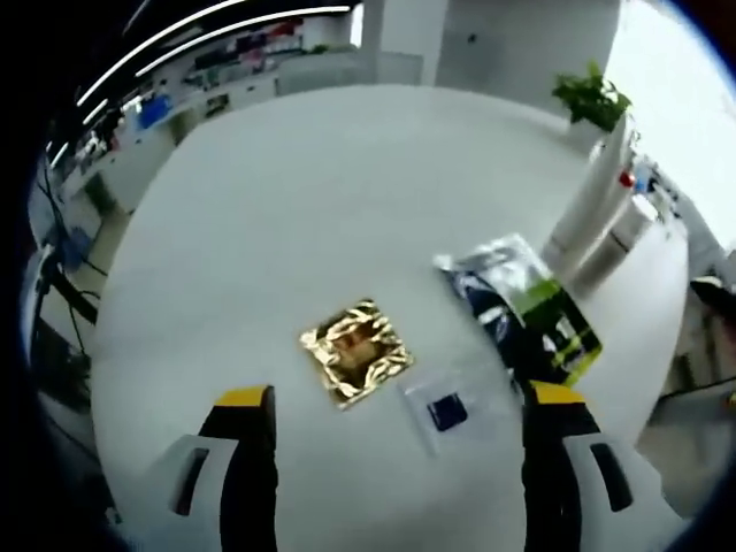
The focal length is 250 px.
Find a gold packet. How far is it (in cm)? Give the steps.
Pixel: (357, 347)
Edges: (320, 373), (393, 328)
Span in pixels = sqrt((393 - 320)^2 + (373 - 328)^2) = 86 px
True span: about 6.1 cm
Distance = focal length * true span / span in pixels = 250 * 6.1 / 86 = 17.7 cm
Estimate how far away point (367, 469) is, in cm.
12.0
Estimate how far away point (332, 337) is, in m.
0.170
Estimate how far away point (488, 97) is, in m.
0.848
